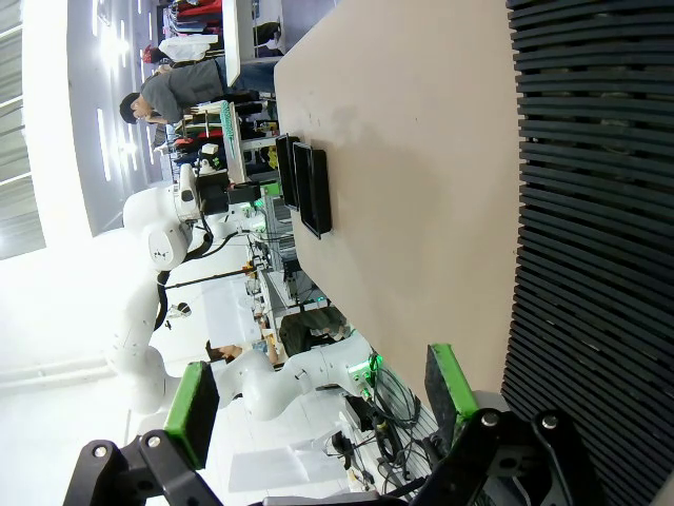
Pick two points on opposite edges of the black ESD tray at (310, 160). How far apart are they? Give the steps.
Actual size ~ 19.4 cm
Edges: (308, 145), (316, 236)
Size in pixels = sqrt((316 - 308)**2 + (236 - 145)**2) = 91 px
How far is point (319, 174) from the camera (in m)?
0.713
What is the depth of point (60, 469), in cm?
275.7
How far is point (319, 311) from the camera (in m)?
3.110
